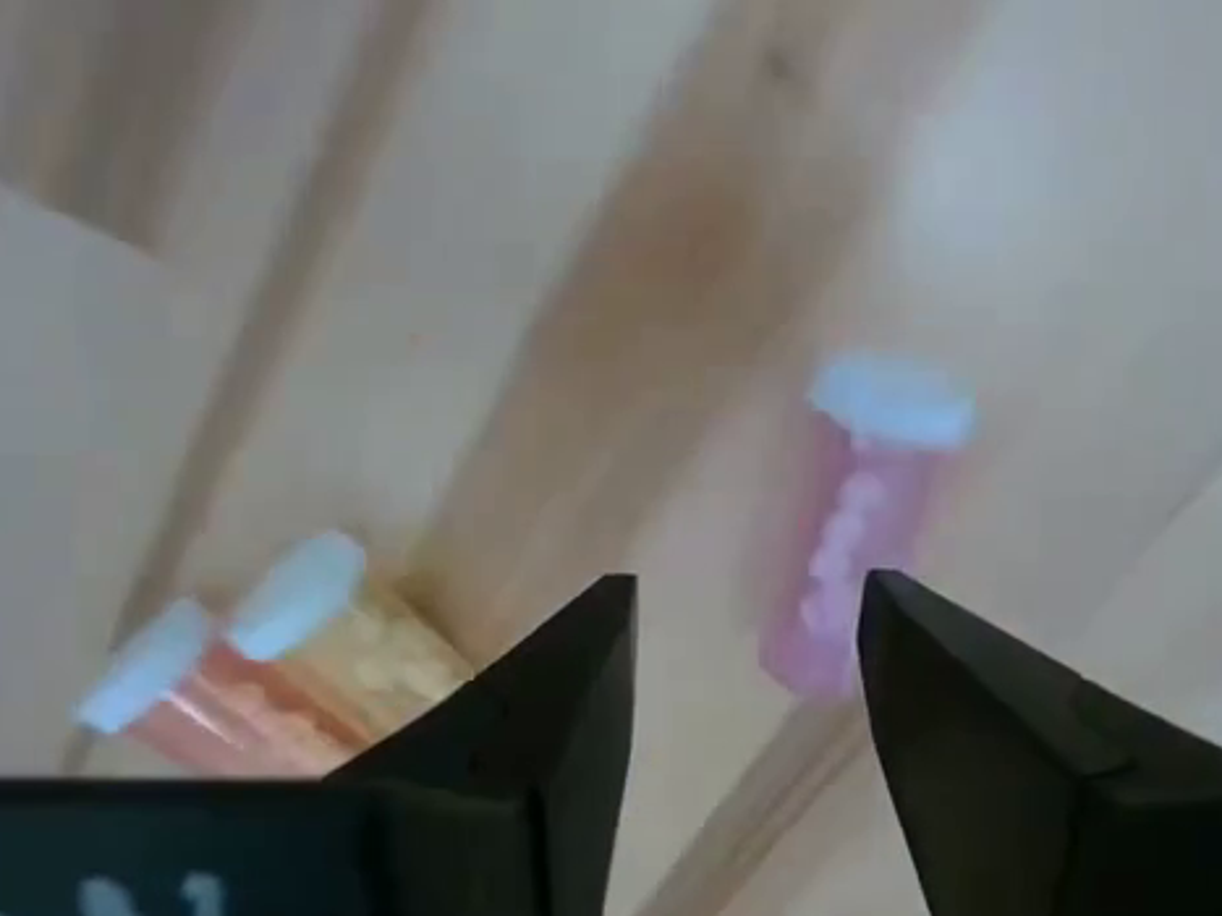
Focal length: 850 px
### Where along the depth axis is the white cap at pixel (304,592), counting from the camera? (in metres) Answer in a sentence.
The camera sees the white cap at pixel (304,592) at a depth of 0.158 m.

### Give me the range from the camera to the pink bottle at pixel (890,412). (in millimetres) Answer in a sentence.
The depth of the pink bottle at pixel (890,412) is 162 mm.

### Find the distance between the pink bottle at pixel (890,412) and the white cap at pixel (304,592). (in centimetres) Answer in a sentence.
The 3D distance between the pink bottle at pixel (890,412) and the white cap at pixel (304,592) comes to 11.6 cm.

